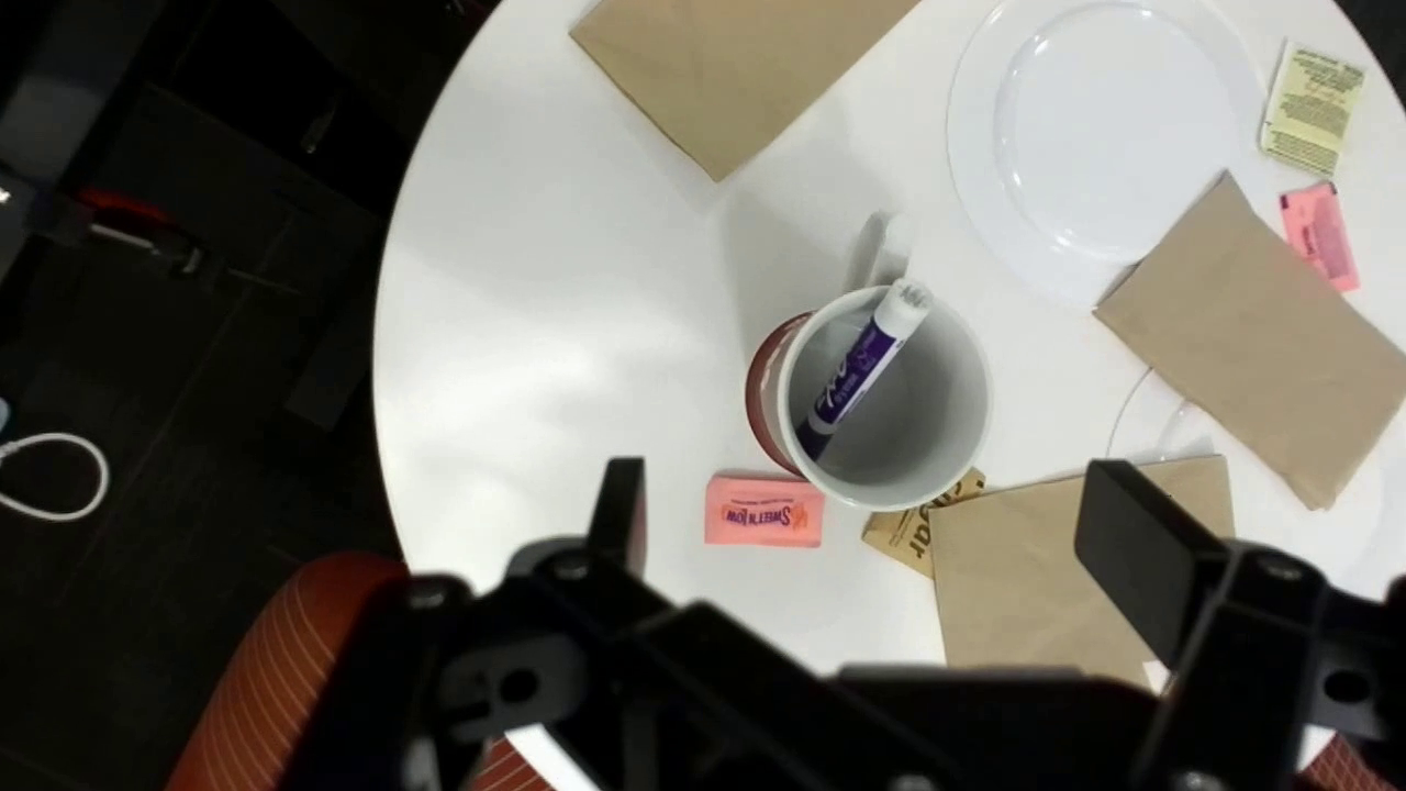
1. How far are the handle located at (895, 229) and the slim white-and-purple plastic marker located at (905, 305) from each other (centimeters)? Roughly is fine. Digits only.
4
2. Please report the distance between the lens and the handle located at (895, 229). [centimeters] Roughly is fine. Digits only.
34
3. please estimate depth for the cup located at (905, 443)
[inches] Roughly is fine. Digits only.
15
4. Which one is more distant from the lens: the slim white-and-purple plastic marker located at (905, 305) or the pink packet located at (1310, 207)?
pink packet
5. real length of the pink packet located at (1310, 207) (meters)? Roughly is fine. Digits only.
0.06
